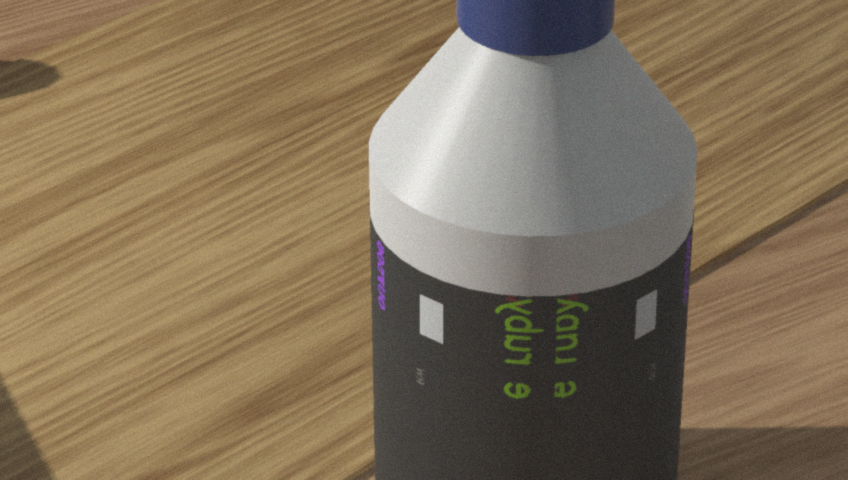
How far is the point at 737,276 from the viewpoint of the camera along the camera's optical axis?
634 mm

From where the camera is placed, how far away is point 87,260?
2.094 feet

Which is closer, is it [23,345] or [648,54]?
[23,345]

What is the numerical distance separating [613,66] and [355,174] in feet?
0.640

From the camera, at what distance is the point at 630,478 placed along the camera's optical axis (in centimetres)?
51.6

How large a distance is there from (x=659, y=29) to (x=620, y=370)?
0.837 feet

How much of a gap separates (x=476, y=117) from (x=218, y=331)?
15.2 centimetres

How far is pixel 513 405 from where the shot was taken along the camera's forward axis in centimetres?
49.8

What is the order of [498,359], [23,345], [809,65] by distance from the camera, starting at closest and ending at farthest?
[498,359], [23,345], [809,65]

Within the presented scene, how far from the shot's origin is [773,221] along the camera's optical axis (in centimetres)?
65.2

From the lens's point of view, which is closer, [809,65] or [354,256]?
[354,256]

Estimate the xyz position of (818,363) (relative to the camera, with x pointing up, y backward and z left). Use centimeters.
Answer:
(-2.9, -60.3, -9.3)

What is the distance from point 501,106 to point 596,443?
2.89 inches

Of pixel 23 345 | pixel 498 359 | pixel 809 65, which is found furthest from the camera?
pixel 809 65

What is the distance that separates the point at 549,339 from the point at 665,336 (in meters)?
0.028

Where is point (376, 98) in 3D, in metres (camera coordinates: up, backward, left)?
(0.039, -0.705, 0.013)

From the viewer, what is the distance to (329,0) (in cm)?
75.3

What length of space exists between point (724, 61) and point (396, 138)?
9.72 inches

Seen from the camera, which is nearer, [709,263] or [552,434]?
[552,434]

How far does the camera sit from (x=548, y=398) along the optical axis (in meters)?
0.497

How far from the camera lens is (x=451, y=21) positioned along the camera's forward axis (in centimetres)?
74.2

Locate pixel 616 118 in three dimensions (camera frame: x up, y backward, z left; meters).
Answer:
(0.023, -0.482, -0.036)

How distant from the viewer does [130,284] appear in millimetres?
629
